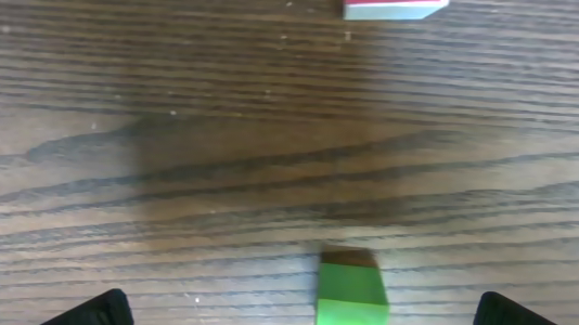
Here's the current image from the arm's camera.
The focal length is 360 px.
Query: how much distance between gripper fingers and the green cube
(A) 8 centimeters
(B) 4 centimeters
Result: (B)
